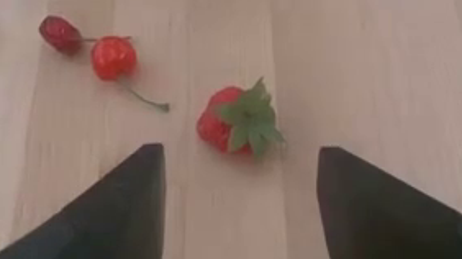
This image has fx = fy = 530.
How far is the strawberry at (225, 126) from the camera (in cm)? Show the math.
True size ≈ 3.8 cm
Edges: (198, 135), (273, 112)
Size in pixels = √((273 - 198)² + (135 - 112)²) = 78 px
Distance from the camera = focal length × true size / size in pixels = 530 × 3.8 / 78 = 25.8 cm
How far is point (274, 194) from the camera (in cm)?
24.6
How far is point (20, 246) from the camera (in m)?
0.065
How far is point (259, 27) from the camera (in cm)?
29.1
